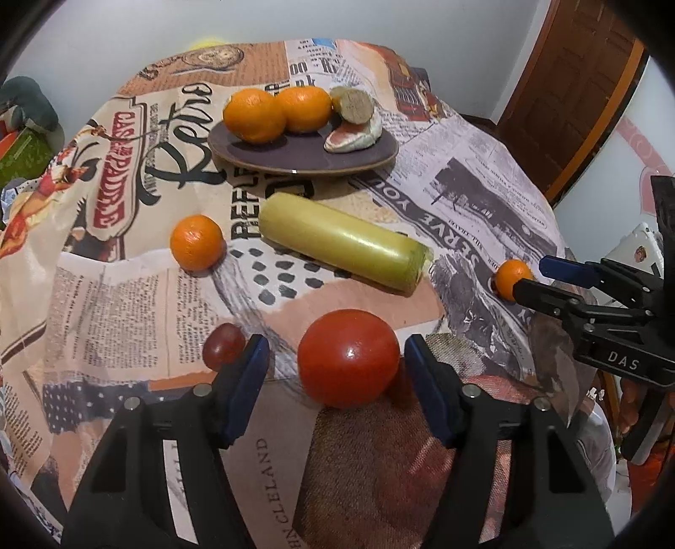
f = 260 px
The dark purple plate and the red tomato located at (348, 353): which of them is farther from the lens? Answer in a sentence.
Of the pair the dark purple plate and the red tomato located at (348, 353), the one farther out is the dark purple plate.
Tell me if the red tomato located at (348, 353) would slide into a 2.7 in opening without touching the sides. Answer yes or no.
Yes.
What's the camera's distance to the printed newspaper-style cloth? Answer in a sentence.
The camera is separated from the printed newspaper-style cloth by 4.7 in.
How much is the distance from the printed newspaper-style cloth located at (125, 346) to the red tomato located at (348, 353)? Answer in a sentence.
The segment joining the printed newspaper-style cloth located at (125, 346) and the red tomato located at (348, 353) has a length of 5.7 in.
